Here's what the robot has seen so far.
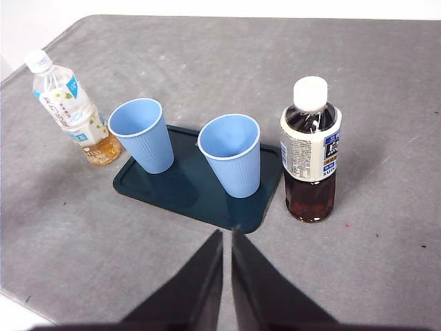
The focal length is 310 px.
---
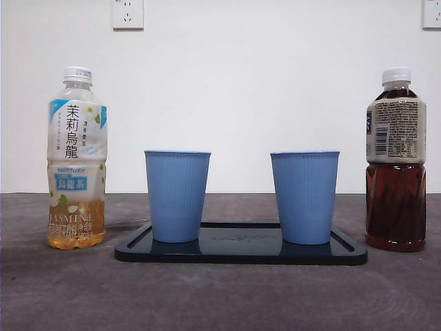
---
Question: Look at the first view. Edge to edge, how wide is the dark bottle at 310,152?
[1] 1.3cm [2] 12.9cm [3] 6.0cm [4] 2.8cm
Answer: [3] 6.0cm

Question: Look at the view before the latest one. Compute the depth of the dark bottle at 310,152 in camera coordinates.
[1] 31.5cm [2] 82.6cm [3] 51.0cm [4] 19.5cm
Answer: [1] 31.5cm

